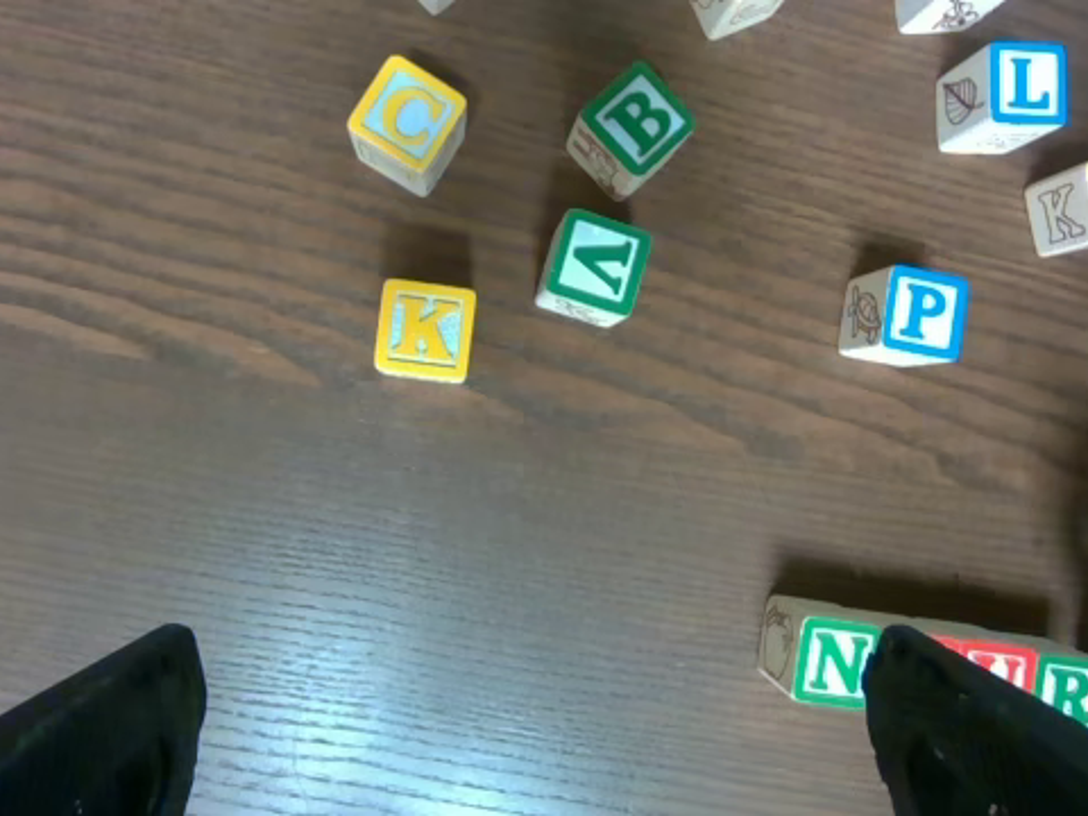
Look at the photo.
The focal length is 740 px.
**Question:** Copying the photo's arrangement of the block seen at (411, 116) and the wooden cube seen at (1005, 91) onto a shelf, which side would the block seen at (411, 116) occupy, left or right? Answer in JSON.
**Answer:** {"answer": "left"}

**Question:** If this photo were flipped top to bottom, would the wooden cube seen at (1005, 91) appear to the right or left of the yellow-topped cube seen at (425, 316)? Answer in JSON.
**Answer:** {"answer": "right"}

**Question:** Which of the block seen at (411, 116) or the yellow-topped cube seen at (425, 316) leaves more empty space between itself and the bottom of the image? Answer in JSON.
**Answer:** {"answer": "the block"}

